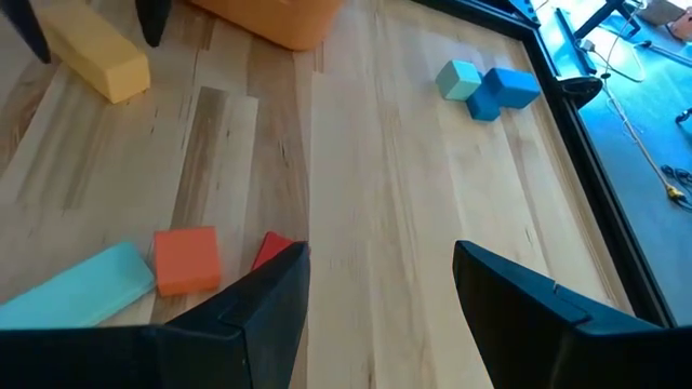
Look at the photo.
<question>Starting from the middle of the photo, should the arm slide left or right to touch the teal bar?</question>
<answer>left</answer>
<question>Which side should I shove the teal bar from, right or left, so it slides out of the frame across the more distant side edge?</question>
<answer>left</answer>
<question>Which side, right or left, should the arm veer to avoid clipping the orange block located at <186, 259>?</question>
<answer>right</answer>
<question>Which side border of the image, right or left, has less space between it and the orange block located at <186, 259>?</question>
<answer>left</answer>
